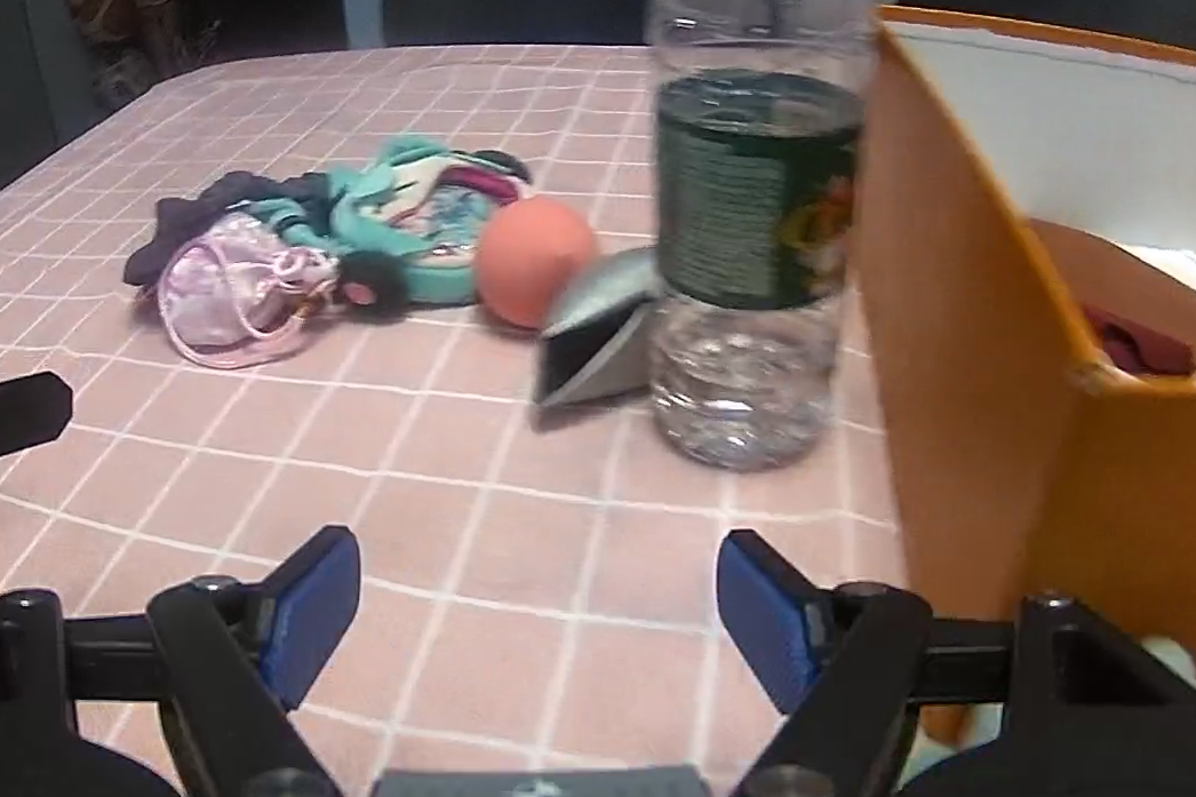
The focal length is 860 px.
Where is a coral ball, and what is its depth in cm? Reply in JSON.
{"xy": [535, 262], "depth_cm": 31.9}
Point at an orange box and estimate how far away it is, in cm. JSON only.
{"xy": [1162, 508], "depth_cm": 12.3}
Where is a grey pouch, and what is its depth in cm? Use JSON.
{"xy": [596, 348], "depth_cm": 28.5}
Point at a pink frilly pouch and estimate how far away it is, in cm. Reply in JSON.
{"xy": [236, 285], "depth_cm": 33.8}
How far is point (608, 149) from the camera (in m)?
0.505
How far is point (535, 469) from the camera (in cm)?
27.8
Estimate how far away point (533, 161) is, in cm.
49.9
